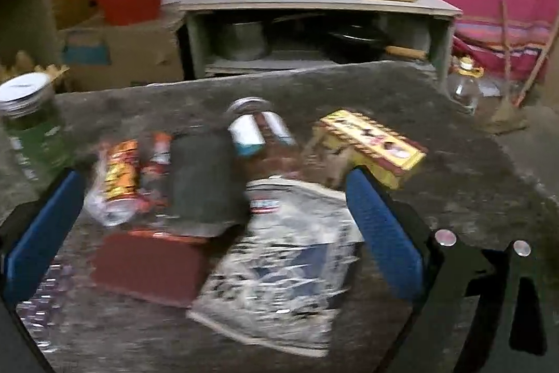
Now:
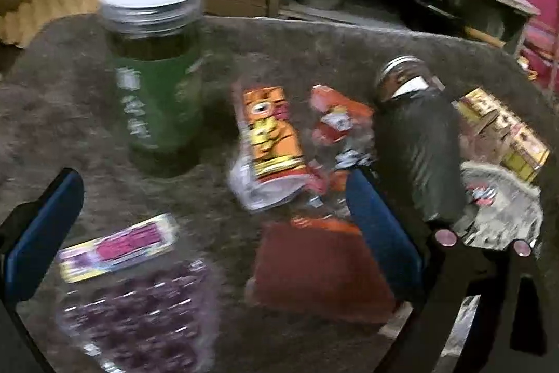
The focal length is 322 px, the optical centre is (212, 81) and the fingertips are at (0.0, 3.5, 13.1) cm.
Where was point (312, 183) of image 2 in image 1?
[141, 205]
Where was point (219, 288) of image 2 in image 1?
[77, 276]
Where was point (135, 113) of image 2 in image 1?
[25, 164]
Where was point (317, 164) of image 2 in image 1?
[145, 191]
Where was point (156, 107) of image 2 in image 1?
[36, 160]
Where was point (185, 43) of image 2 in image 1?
[43, 117]
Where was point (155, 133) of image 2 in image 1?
[40, 176]
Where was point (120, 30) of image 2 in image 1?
[5, 114]
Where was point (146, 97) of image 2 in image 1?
[27, 153]
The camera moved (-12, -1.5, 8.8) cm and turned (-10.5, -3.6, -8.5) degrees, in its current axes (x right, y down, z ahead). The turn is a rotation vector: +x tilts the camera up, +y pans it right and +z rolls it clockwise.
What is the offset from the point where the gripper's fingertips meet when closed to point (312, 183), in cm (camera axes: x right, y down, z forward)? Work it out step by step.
In image 1: (141, 205)
Lens distortion: too large to triangulate
Estimated depth ~ 18.8 cm
Right of the camera ~ 6.3 cm
Down from the camera ~ 6.4 cm
Offset = (right, down, depth) - fingertips = (6.3, 6.4, 18.8) - (0.0, 3.5, 13.1) = (6.3, 2.9, 5.7) cm
Between the fingers? no
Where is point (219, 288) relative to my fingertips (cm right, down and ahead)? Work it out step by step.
In image 1: (77, 276)
Lens distortion: too large to triangulate
Estimated depth ~ 15.2 cm
Right of the camera ~ 0.4 cm
Down from the camera ~ 11.6 cm
Offset = (right, down, depth) - fingertips = (0.4, 11.6, 15.2) - (0.0, 3.5, 13.1) = (0.4, 8.1, 2.1) cm
Between the fingers? no
